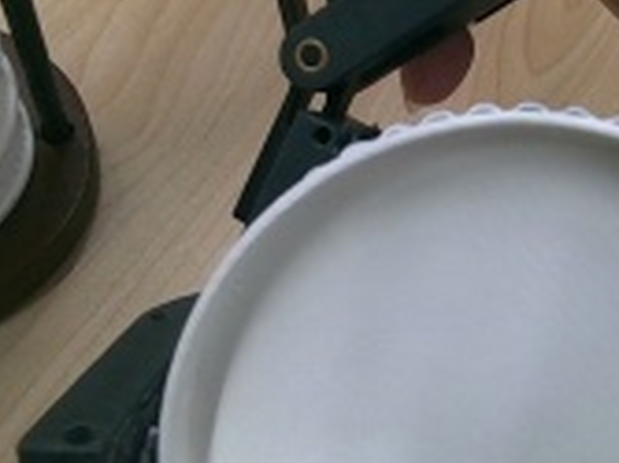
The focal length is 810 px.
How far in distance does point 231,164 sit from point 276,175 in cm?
11.6

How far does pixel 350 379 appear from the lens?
72mm

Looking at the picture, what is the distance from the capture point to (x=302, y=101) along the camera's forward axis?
11.9cm

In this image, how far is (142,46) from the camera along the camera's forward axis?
0.260 m

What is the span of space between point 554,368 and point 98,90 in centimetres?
20.5

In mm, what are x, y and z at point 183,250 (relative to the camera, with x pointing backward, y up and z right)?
(-216, -5, -32)

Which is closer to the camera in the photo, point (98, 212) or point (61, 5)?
point (98, 212)

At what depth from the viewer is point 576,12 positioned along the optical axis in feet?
0.922

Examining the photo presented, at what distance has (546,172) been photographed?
2.62 inches

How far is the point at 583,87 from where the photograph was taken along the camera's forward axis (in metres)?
0.259

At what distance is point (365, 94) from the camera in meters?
0.251

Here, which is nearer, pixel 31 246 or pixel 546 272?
pixel 546 272

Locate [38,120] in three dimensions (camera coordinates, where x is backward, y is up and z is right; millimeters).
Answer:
(-219, 28, -67)

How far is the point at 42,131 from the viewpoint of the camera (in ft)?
0.710

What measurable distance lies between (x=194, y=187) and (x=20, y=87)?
50 millimetres

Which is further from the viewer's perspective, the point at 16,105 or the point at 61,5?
the point at 61,5

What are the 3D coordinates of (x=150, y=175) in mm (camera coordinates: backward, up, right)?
(-231, 15, -43)

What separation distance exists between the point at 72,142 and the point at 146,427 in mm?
157

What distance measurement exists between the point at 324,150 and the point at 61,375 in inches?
4.26

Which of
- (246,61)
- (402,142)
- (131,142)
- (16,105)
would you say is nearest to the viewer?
(402,142)

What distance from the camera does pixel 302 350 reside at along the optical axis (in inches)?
2.85

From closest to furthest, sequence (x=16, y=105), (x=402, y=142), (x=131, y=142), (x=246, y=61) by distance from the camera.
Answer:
1. (x=402, y=142)
2. (x=16, y=105)
3. (x=131, y=142)
4. (x=246, y=61)

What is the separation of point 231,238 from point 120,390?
142 mm
